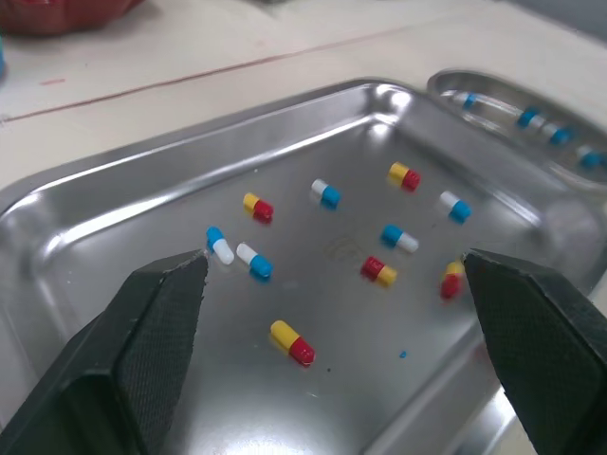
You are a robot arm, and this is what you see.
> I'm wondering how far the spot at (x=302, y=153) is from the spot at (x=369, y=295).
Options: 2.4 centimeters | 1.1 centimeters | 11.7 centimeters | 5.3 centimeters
11.7 centimeters
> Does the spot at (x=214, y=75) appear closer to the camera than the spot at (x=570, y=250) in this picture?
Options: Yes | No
No
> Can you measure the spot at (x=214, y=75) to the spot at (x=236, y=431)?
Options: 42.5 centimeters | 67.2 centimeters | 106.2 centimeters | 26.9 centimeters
26.9 centimeters
